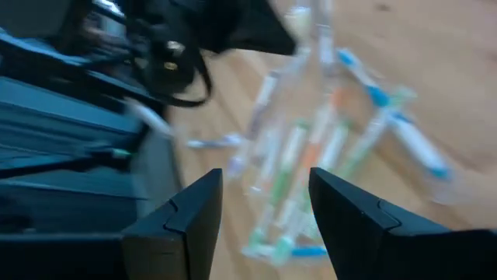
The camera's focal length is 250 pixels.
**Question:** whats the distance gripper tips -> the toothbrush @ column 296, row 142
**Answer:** 238 millimetres

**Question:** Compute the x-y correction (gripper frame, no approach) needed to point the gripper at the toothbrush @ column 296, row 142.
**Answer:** 55 millimetres to the right and 70 millimetres down

